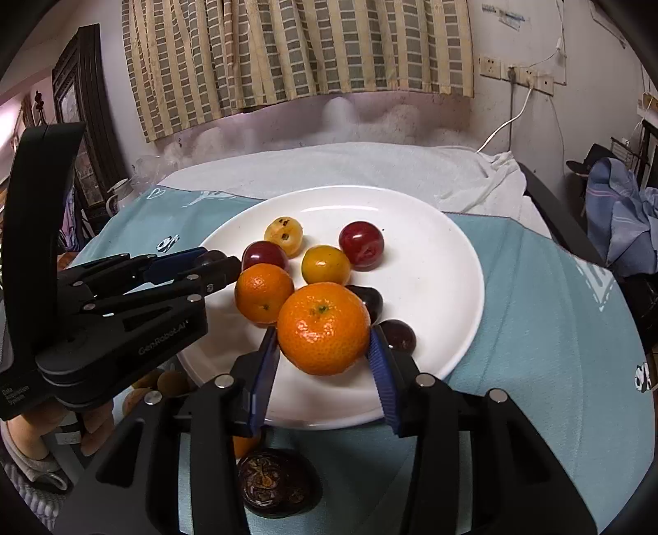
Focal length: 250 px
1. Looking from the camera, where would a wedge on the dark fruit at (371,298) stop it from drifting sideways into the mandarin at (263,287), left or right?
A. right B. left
B. left
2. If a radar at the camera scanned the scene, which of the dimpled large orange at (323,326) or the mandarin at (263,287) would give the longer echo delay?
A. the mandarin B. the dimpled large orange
A. the mandarin
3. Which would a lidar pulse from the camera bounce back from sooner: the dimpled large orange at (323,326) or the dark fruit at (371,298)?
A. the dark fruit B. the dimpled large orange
B. the dimpled large orange
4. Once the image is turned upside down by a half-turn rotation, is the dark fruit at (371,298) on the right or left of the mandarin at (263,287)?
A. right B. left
B. left
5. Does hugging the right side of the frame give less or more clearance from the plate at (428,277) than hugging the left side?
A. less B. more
A. less
